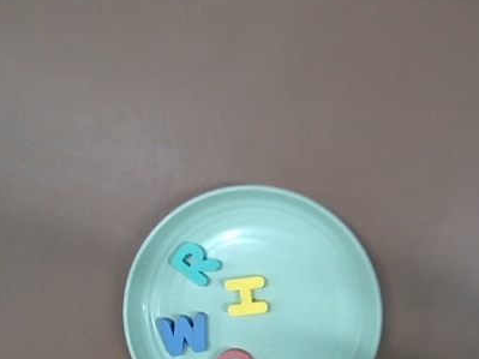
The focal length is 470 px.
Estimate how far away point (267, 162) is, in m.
0.380
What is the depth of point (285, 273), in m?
0.378
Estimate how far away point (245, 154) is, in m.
0.380
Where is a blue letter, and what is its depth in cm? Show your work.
Pixel: (178, 331)
Endpoints: (161, 338), (205, 331)
Span in the image = √((205 - 161)² + (338 - 331)²) = 45 px
True span ≈ 3.7 cm
Depth = focal length × true span / span in the image = 470 × 3.7 / 45 = 38.6 cm
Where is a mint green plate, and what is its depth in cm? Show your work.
Pixel: (315, 343)
Endpoints: (124, 312), (381, 312)
Span in the image = 381 - 124 = 257 px
True span ≈ 19.9 cm
Depth = focal length × true span / span in the image = 470 × 19.9 / 257 = 36.4 cm
